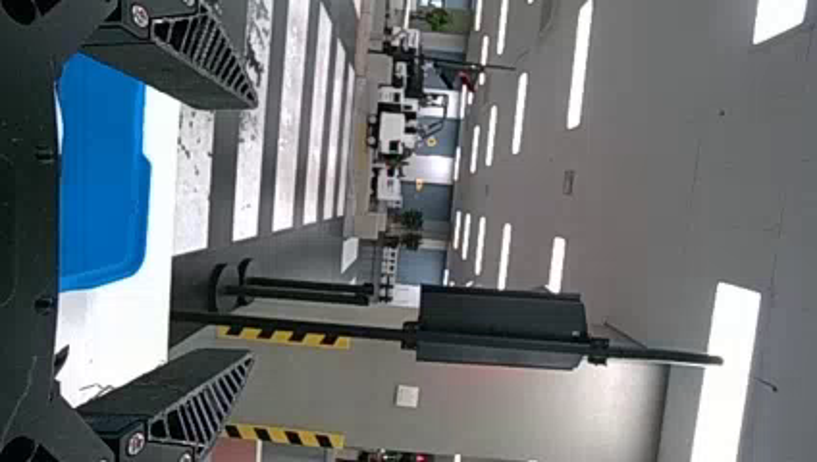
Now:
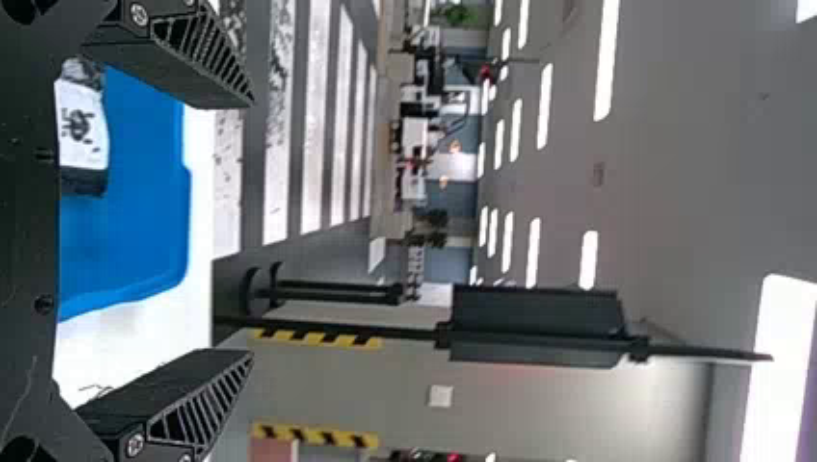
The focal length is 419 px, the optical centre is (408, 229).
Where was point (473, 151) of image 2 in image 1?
[449, 154]
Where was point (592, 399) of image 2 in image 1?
[555, 400]
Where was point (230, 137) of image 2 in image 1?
[200, 130]
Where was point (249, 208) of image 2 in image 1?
[218, 204]
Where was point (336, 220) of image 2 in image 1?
[309, 218]
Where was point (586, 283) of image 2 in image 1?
[554, 287]
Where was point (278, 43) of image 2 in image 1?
[254, 37]
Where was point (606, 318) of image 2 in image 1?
[568, 321]
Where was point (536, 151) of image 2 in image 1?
[511, 156]
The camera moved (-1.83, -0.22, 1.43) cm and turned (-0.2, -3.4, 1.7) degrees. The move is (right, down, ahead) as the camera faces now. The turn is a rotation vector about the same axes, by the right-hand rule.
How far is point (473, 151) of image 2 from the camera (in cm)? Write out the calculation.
Match in image 1: (449, 154)
Lens distortion: small
Without the rotation = (449, 154) rotated by (0.2, 3.4, -1.7) degrees = (472, 150)
Disparity in x = 472 - 473 = -1 px, too small to triangulate
Depth by eye: about 1254.2 cm
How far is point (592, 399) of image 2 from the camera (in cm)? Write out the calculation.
Match in image 1: (555, 400)
Lens distortion: small
Without the rotation = (555, 400) rotated by (0.2, 3.4, -1.7) degrees = (588, 397)
Disparity in x = 588 - 592 = -4 px, too small to triangulate
Depth by eye: about 239.6 cm
